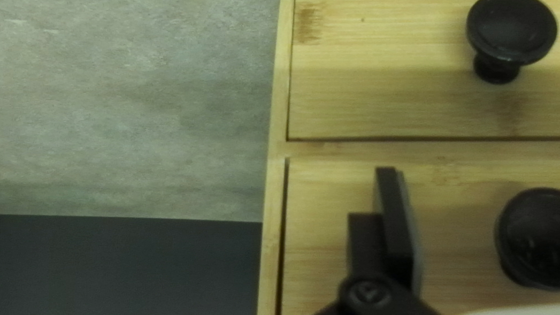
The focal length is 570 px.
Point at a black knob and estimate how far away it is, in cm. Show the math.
Location: (552, 239)
Opposite edges: (550, 188), (550, 289)
Apparent size = 289 - 188 = 101 px
Actual size ≈ 3.0 cm
Depth = focal length · actual size / apparent size = 570 · 3.0 / 101 = 16.9 cm
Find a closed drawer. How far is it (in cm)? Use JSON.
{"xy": [447, 191], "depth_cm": 19.7}
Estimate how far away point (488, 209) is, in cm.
19.3
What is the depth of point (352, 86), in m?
0.217
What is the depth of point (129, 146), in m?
0.389
